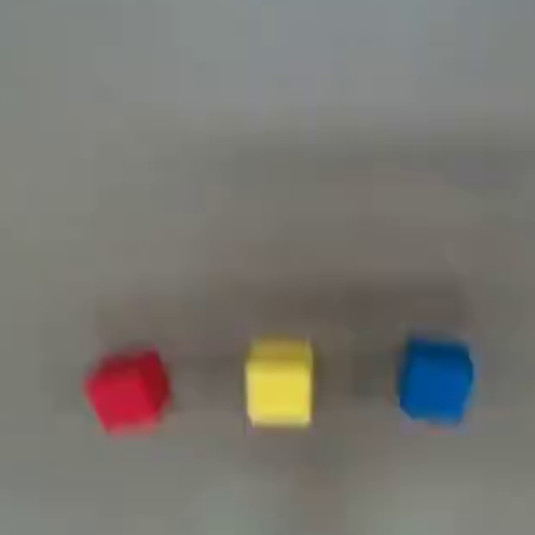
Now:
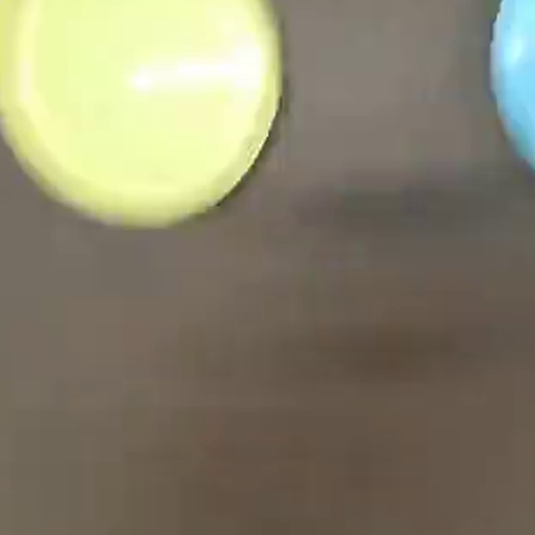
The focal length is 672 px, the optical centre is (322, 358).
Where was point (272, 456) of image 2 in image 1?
[381, 181]
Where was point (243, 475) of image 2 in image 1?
[348, 202]
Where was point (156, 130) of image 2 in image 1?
out of view
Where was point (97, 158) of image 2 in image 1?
out of view
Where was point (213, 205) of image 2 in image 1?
out of view
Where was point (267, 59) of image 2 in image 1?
out of view
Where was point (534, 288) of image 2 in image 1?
out of view
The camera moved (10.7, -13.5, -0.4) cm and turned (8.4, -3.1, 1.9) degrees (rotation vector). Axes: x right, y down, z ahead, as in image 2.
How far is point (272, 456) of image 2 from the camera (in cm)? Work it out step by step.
In image 1: (381, 181)
Lens distortion: small
Corrected for the turn = (381, 181) rotated by (-8.4, 3.1, -1.9) degrees = (412, 280)
Parallax in y = 280 − 456 = -176 px
Pixels from centre = 280 − 358 = -78 px
Depth = (focal length × move down − pixels from centre × move ahead) / parallax = (672 × (-13.5) − (-78) × (-0.4)) / (-176) = (-9072 − 31.2) / (-176) = -9103.2 / (-176) = 51.7 cm
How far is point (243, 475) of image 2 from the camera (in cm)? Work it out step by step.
In image 1: (348, 202)
Lens distortion: small
Corrected for the turn = (348, 202) rotated by (-8.4, 3.1, -1.9) degrees = (380, 301)
Parallax in y = 301 − 475 = -174 px
Pixels from centre = 301 − 358 = -57 px
Depth = (focal length × move down − pixels from centre × move ahead) / parallax = (672 × (-13.5) − (-57) × (-0.4)) / (-174) = (-9072 − 22.8) / (-174) = -9094.8 / (-174) = 52.3 cm
